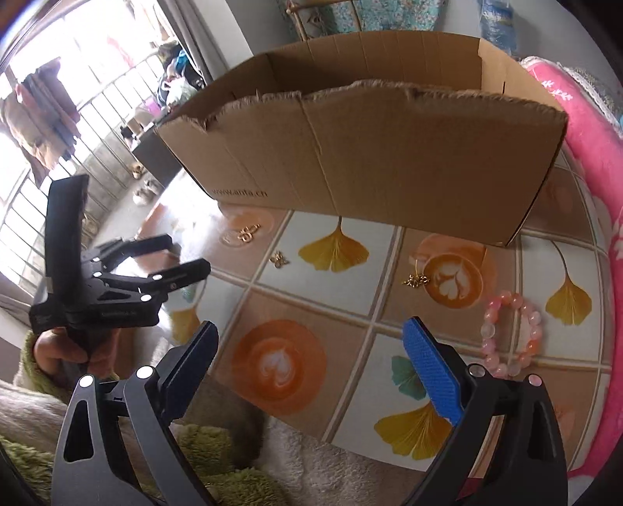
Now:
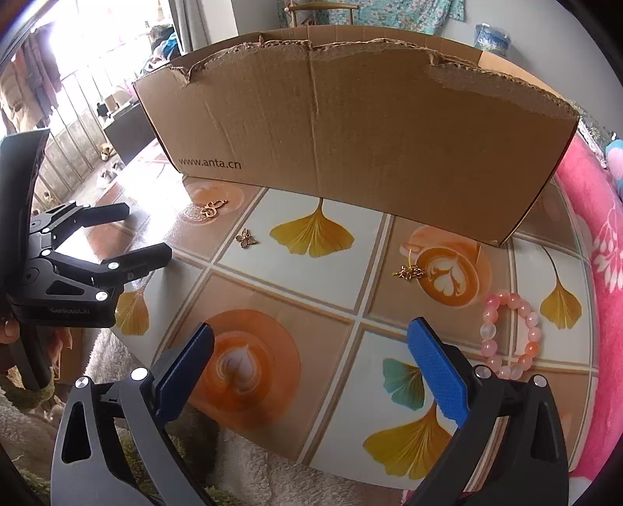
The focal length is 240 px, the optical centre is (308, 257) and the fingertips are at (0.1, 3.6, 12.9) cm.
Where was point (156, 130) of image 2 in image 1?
[186, 166]
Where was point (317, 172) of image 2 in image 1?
[332, 196]
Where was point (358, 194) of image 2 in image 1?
[370, 211]
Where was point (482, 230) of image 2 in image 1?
[486, 234]
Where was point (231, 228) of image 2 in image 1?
[265, 251]
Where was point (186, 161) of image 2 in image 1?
[218, 191]
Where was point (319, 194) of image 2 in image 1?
[337, 214]
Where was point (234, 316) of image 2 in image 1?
[272, 325]
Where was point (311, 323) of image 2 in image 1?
[333, 328]
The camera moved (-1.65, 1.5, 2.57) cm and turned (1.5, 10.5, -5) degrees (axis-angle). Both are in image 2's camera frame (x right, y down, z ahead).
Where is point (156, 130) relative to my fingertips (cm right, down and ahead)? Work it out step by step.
Match in image 1: (186, 166)
Lens distortion: too large to triangulate
Estimated depth ~ 15.9 cm
Right of the camera ~ -13.5 cm
Down from the camera ~ -11.3 cm
Offset = (right, down, depth) - fingertips = (-13.5, -11.3, 15.9) - (0.1, 3.6, 12.9) = (-13.6, -14.9, 3.0) cm
Is that point where the fingertips would close? no
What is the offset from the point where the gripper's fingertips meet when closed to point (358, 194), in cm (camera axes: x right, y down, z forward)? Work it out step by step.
Match in image 1: (370, 211)
Lens distortion: small
With the camera's turn undone = (370, 211) rotated by (-1.5, -10.5, 5) degrees = (328, 222)
Shift in x = 328 - 358 = -30 px
Pixels from centre = 328 - 308 = 20 px
Depth = (focal length * move right - pixels from centre * move ahead) / shift = (240 * (-1.65) - 20 * 2.57) / (-30) = (-396 - 51.4) / (-30) = -447.4 / (-30) = 14.9 cm
Right of the camera ~ 3.2 cm
Down from the camera ~ -4.1 cm
Offset = (right, down, depth) - fingertips = (3.2, -4.1, 14.9) - (0.1, 3.6, 12.9) = (3.1, -7.7, 2.0) cm
Is that point where the fingertips would close? no
